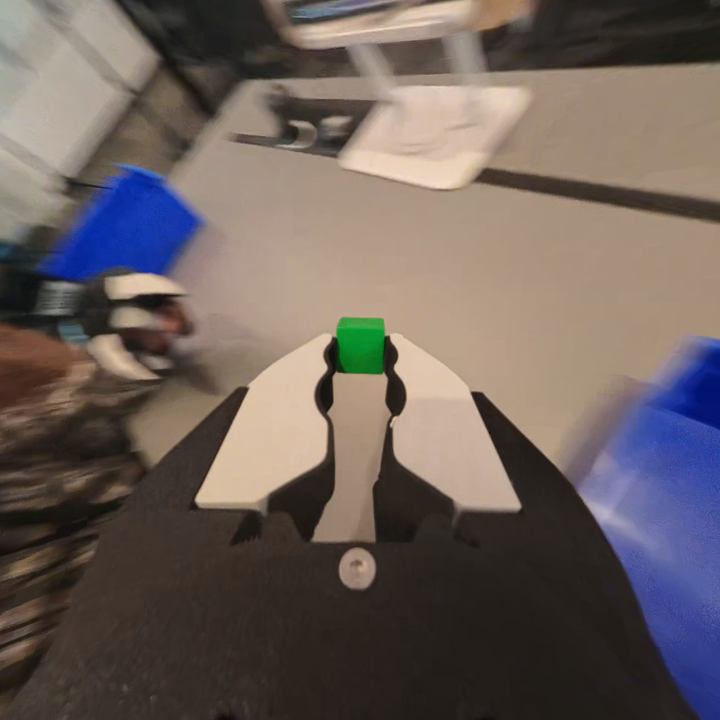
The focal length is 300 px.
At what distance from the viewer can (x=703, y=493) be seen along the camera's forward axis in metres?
0.221

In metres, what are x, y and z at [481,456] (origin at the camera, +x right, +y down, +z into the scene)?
(0.029, 0.023, 0.073)

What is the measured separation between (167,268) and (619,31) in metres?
1.363

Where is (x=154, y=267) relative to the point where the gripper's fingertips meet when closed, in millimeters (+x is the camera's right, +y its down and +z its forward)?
(-416, -177, 468)

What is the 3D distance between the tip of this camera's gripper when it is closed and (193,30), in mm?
2724

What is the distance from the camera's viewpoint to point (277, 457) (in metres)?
0.072

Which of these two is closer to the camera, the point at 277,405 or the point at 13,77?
the point at 277,405

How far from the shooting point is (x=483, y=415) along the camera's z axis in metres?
0.085

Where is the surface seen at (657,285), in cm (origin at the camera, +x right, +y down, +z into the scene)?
(26.9, -6.7, 27.3)

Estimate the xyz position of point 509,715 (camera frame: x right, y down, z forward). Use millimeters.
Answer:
(18, 43, 36)

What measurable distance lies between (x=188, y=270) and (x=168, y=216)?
0.102 metres

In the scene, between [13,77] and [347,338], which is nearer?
[347,338]

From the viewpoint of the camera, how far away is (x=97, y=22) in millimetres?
3321

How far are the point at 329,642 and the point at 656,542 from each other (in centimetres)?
30.4

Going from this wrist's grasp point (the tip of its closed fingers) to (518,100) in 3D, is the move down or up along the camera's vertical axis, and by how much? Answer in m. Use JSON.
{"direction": "up", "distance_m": 0.329}

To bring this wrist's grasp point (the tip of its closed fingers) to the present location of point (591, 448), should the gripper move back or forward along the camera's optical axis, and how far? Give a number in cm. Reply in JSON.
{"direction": "forward", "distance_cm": 11.4}

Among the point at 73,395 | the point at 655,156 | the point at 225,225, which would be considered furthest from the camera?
the point at 225,225

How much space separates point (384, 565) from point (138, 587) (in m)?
0.041

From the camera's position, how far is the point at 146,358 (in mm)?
366

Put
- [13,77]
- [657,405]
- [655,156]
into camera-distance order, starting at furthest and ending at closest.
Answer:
[13,77] → [655,156] → [657,405]

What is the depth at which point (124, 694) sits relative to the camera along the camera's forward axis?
3.7 cm

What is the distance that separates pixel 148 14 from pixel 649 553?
3192 millimetres

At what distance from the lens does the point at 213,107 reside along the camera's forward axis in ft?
3.914

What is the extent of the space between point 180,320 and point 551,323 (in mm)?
428

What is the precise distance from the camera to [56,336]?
56.3 cm

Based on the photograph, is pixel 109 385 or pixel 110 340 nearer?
pixel 110 340

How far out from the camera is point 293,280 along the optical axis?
0.468 metres
